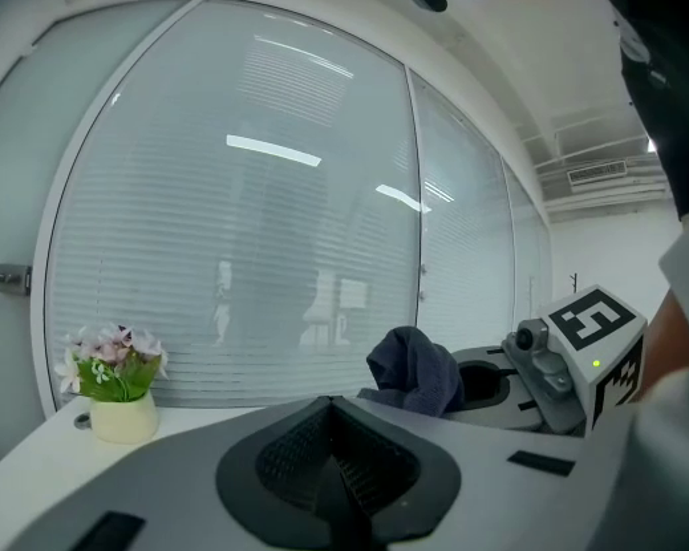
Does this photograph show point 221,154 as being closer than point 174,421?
No

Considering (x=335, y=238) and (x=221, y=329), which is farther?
(x=335, y=238)

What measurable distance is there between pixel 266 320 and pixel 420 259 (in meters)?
0.530

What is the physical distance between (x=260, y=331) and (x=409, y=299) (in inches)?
18.40

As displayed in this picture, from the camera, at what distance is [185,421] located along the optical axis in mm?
259

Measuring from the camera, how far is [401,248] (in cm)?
64.2

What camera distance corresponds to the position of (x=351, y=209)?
563mm

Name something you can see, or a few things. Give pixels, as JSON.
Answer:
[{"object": "flower pot", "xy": [116, 393]}, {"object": "cloth", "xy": [416, 369]}]

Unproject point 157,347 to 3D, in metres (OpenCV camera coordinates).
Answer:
(-0.318, 0.115, 0.245)

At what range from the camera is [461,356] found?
16.6 centimetres

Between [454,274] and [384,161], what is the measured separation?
50.9cm

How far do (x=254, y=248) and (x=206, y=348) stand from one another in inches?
9.85

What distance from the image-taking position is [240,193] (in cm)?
42.3

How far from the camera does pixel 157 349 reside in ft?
0.791

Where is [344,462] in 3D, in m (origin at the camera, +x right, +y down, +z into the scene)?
(0.002, 0.085, 0.069)

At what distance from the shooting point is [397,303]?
62.1cm

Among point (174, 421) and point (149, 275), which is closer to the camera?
point (174, 421)

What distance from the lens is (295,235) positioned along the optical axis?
480 mm
